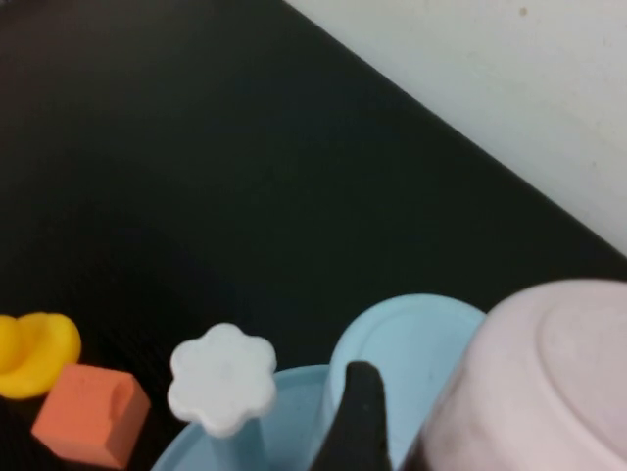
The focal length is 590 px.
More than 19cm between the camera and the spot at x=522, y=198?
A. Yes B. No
A. Yes

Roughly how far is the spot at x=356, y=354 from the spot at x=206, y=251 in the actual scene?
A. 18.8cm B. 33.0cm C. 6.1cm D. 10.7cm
A. 18.8cm

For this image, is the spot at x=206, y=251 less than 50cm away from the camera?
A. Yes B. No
A. Yes

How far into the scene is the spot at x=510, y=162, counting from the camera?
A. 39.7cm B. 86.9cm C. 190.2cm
A. 39.7cm

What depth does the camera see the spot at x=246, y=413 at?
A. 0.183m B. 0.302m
A. 0.183m

